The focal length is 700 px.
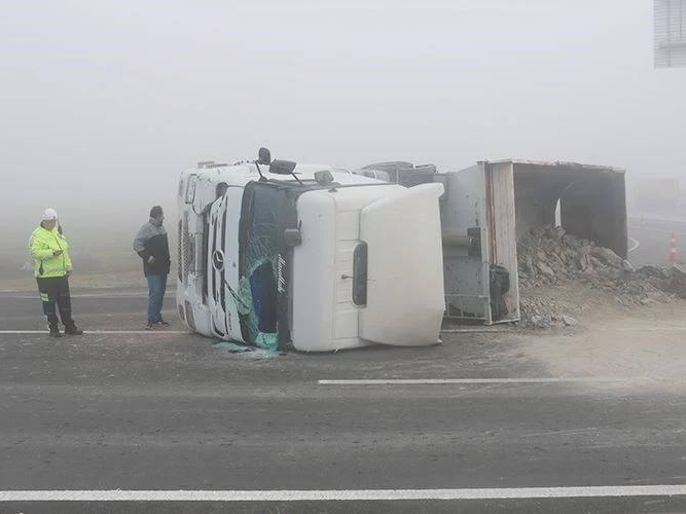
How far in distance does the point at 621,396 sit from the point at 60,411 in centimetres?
462

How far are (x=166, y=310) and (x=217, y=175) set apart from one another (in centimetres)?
406

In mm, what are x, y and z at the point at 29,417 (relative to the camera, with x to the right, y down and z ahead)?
(-2436, 1251, 5545)

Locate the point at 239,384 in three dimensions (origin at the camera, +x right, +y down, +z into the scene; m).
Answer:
(-0.94, 1.16, 6.40)

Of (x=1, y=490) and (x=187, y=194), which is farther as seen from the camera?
(x=187, y=194)

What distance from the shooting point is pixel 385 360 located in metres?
7.24

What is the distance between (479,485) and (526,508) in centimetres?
36

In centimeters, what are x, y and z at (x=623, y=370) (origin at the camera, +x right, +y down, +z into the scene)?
(271, 110, 667)

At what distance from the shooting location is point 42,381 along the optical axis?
6597mm

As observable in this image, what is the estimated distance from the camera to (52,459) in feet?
15.3

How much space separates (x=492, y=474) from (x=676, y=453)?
51.2 inches

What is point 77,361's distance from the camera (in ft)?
24.4

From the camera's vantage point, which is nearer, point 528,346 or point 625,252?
point 528,346

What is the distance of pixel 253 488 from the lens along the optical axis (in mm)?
4132

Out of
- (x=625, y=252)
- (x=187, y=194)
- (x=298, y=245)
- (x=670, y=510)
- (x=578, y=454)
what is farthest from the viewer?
(x=625, y=252)

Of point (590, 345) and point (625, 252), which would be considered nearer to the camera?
point (590, 345)

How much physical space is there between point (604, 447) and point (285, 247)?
375cm

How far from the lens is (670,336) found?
26.6 feet

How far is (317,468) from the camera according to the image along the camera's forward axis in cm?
444

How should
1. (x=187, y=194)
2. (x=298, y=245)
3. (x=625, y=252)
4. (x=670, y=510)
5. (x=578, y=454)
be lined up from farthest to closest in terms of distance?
(x=625, y=252) > (x=187, y=194) > (x=298, y=245) > (x=578, y=454) > (x=670, y=510)

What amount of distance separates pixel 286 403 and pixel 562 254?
7031 mm

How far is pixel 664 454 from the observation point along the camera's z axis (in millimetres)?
4526

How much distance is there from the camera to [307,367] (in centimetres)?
697
